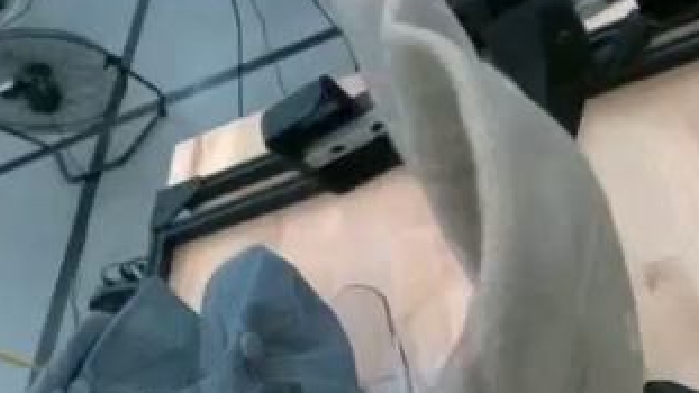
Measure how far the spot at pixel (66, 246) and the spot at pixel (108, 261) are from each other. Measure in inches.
10.2 inches

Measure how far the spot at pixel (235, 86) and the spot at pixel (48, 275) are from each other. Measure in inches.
36.5 inches

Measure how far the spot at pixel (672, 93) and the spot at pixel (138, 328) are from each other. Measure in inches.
19.9 inches

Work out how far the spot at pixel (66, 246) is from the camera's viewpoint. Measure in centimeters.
255.1 centimeters

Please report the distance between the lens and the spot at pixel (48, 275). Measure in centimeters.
248.5 centimeters

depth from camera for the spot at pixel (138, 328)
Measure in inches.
19.5 inches

